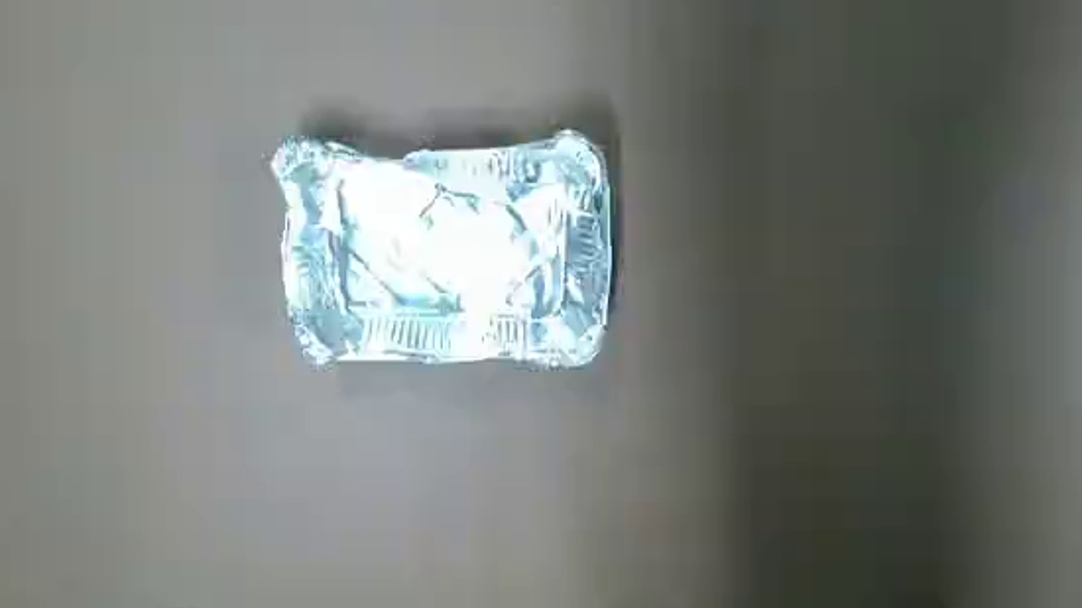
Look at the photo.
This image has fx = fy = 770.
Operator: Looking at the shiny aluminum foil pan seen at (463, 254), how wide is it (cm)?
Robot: 14.5 cm
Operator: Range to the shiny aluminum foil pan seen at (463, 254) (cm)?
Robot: 55.0 cm
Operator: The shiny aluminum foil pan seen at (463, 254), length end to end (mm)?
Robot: 230 mm
